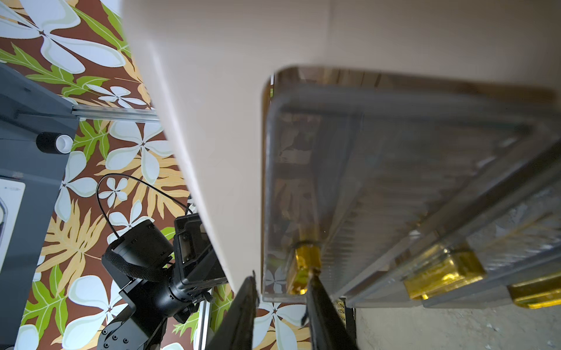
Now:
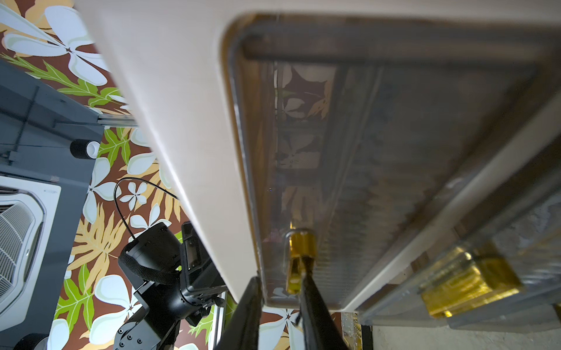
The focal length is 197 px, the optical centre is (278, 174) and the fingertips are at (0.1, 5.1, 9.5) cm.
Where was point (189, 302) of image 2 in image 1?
[178, 298]
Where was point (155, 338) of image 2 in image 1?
[142, 336]
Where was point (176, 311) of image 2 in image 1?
[164, 308]
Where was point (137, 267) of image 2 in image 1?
[124, 265]
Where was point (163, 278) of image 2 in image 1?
[152, 275]
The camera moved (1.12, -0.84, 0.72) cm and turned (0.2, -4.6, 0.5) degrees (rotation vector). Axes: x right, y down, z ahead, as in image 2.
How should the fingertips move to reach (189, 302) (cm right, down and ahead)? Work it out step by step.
In image 1: (178, 298)
Lens distortion: small, but non-square pixels can throw off triangulation
Depth ≈ 25.2 cm
Right of the camera ≈ -11.4 cm
Down from the camera ≈ 15.3 cm
From the fingertips = (right, down, depth) − fingertips = (-11.4, 15.3, 25.2) − (0.1, 5.1, 9.5) = (-11.5, 10.2, 15.7) cm
Between the fingers? no
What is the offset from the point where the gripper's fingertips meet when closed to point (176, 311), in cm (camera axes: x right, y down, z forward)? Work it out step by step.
In image 1: (164, 308)
Lens distortion: small
With the camera's turn undone = (164, 308) rotated by (-0.2, 4.6, -0.5) degrees = (185, 304)
Parallax in x = 185 − 176 = 9 px, too small to triangulate
Depth ≈ 26.4 cm
Right of the camera ≈ -13.8 cm
Down from the camera ≈ 17.1 cm
From the fingertips = (right, down, depth) − fingertips = (-13.8, 17.1, 26.4) − (0.1, 5.1, 9.5) = (-13.9, 12.0, 16.9) cm
Between the fingers? no
